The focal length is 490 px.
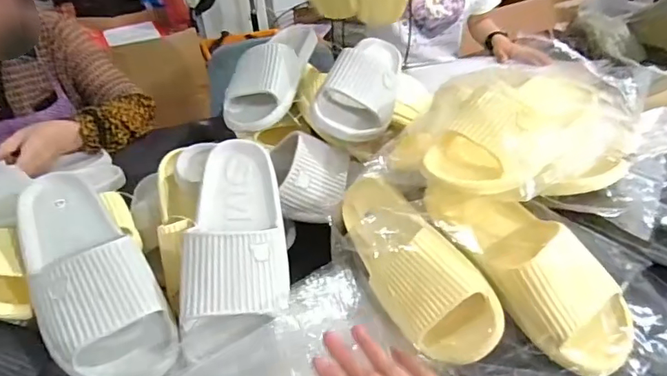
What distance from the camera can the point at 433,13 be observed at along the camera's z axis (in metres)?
1.320

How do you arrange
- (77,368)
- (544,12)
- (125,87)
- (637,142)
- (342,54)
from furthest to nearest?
(544,12)
(125,87)
(342,54)
(637,142)
(77,368)

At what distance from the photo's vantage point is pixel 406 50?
1.328 meters

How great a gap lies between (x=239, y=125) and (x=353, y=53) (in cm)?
18.9

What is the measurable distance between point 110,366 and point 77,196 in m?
0.214

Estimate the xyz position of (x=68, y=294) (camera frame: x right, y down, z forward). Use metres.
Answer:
(-0.255, 0.102, 0.472)

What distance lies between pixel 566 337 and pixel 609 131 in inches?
9.94

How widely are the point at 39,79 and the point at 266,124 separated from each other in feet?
2.047

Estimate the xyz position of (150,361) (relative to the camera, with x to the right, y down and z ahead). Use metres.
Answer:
(-0.177, 0.168, 0.476)

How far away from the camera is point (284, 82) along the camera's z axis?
2.306ft

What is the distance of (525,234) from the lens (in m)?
0.520

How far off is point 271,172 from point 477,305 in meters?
0.284

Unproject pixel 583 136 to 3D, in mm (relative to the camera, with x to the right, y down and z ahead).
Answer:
(277, -57, 535)

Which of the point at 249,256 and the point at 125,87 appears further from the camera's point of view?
the point at 125,87

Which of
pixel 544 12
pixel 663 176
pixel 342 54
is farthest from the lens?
pixel 544 12

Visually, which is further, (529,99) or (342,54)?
(342,54)

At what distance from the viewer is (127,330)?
0.486 meters

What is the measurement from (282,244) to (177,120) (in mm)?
2082

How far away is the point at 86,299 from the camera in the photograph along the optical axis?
47.8 centimetres

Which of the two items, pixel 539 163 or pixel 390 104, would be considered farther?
pixel 390 104

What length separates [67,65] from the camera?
1.015m

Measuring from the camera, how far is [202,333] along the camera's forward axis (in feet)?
1.639

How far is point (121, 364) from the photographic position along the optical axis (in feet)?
1.528
